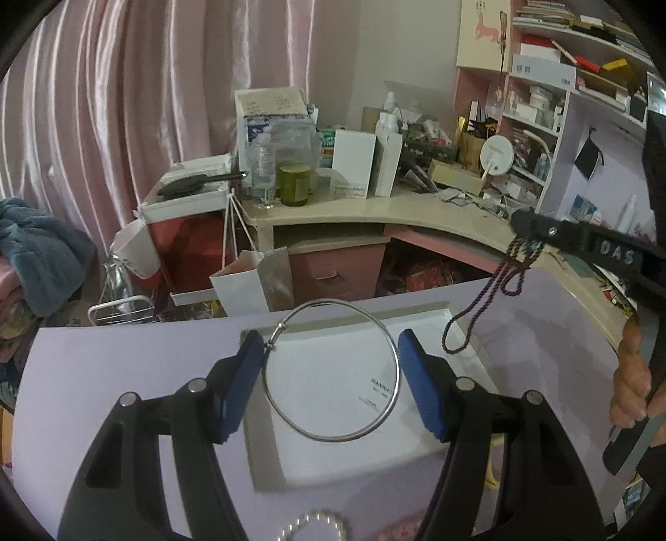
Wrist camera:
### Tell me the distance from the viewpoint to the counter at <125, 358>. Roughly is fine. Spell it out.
Two hundred forty-five millimetres

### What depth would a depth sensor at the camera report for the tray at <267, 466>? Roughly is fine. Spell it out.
One hundred eighty-four millimetres

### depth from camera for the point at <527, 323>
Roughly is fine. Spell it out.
Three hundred fifty-five millimetres

